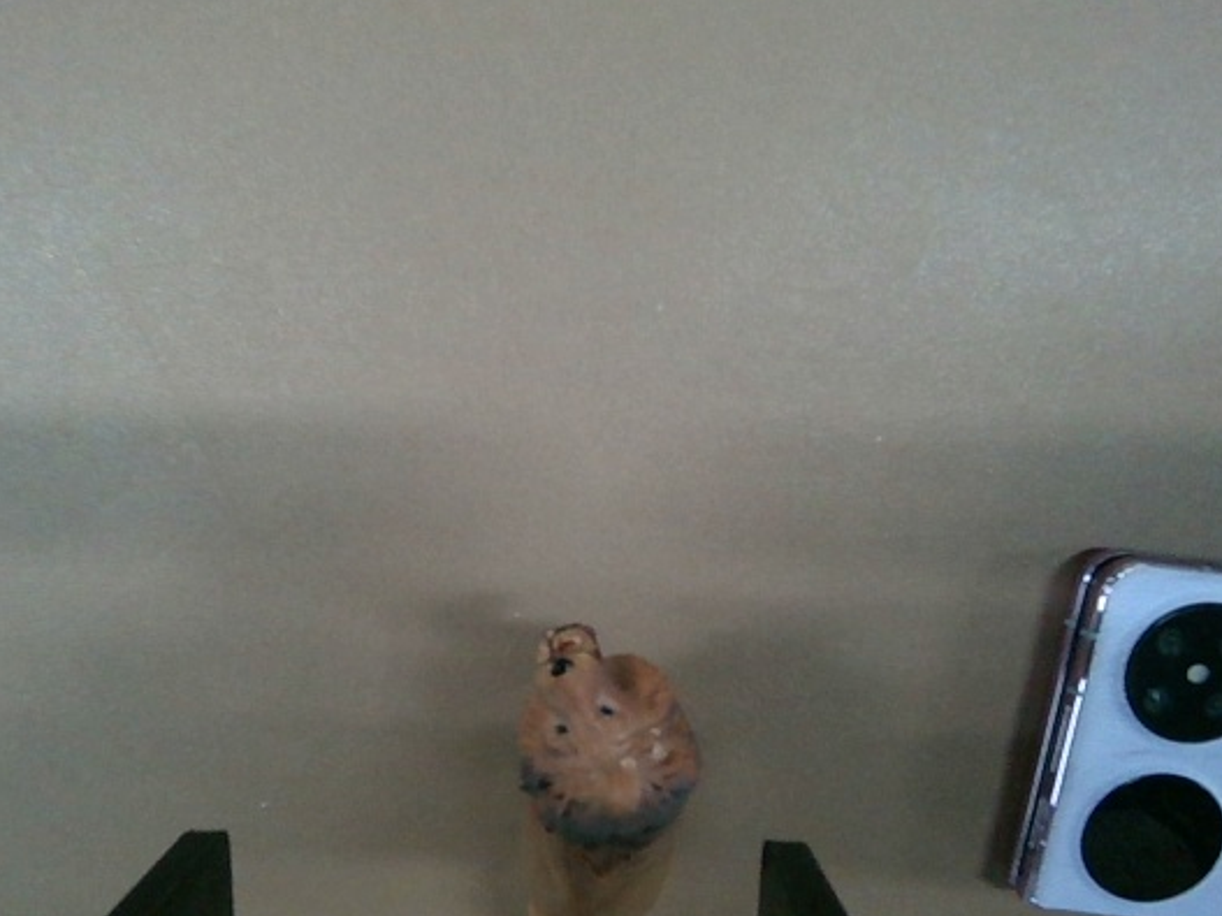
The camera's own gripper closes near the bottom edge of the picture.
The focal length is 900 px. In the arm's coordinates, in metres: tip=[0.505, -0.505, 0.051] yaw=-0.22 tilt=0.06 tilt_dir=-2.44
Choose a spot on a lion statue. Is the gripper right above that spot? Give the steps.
Lion statue: at (597, 882)
Going straight down, the gripper lands at: (519, 783)
Gap right in the image: about 0.019 m
Gap up in the image: about -0.001 m
Image right, in the arm's axes = (cos(yaw), sin(yaw)) = (cos(-0.22), sin(-0.22)) = (0.976, -0.218)
Image up, in the arm's axes = (-sin(yaw), cos(yaw)) = (0.218, 0.976)
Move = gap right * image right + gap up * image up = 0.019 * (0.976, -0.218) + (-0.001) * (0.218, 0.976) = (0.018, -0.005) m
New position = tip + move = (0.505, -0.505) + (0.018, -0.005) = (0.523, -0.510) m
Distance to move = sqrt(0.018^2 + (-0.005)^2) = 0.019 m
Lined up (within 0.02 m)? 0.019 < 0.02, so yes
